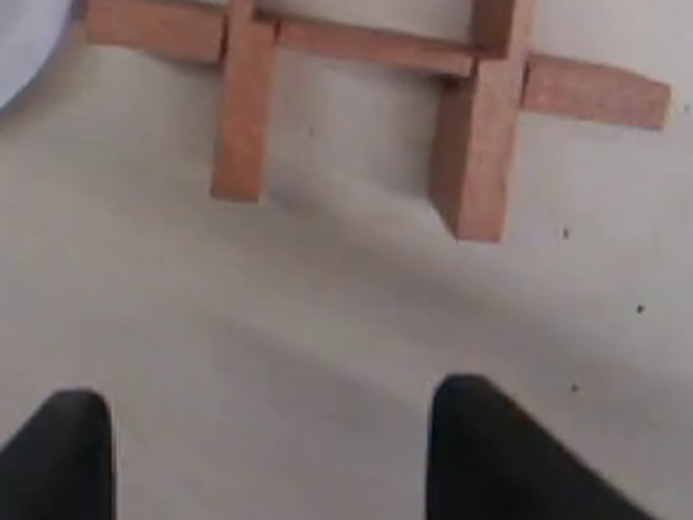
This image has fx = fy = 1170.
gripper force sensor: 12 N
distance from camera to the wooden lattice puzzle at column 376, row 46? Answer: Roughly 15.7cm.
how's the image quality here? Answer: it's a bit soft and blurry, especially around the dark shapes at the bottom.
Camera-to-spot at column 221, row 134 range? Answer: Roughly 15.3cm.
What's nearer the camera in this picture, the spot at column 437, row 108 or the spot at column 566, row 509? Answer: The spot at column 566, row 509.
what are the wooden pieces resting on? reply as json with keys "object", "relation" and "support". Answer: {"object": "wooden pieces", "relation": "on", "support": "pale surface"}
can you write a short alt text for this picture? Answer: reddish-brown wooden pieces crossing each other on a pale surface, with two dark gripper fingers at the bottom edge.
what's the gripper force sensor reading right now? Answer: the gripper force sensor reads 12 N.
